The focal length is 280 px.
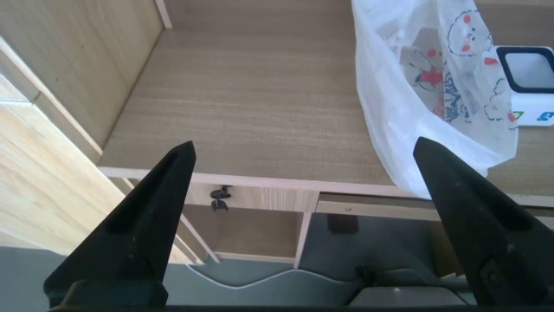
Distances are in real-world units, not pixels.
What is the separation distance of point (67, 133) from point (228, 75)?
243 mm

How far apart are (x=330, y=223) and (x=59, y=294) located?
1028mm

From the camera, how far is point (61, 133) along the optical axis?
0.347 m

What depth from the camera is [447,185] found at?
104 millimetres

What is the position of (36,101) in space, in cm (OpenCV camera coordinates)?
(-24.9, -6.6, 30.7)

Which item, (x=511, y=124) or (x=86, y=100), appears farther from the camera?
(x=86, y=100)

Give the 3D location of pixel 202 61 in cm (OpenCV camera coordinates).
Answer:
(-12.1, -17.8, 49.8)

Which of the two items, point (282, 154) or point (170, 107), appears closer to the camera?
point (282, 154)

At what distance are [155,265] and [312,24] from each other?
0.571 meters

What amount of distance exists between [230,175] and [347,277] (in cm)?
74.1

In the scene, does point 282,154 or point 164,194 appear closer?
point 164,194

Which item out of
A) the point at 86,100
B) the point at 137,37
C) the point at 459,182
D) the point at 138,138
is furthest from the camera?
the point at 137,37

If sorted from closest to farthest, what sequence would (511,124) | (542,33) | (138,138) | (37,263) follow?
1. (511,124)
2. (138,138)
3. (542,33)
4. (37,263)

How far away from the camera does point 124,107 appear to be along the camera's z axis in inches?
17.47

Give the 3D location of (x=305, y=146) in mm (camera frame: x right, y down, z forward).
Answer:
(47, -23, 401)

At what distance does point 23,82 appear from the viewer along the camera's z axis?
293 millimetres

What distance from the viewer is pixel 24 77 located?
0.960 ft

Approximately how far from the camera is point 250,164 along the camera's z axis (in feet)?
1.265

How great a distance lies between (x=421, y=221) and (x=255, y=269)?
621 mm

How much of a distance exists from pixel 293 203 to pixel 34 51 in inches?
14.69

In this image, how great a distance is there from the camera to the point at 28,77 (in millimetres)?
294

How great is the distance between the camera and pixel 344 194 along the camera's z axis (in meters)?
0.455

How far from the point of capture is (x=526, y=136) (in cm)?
41.4
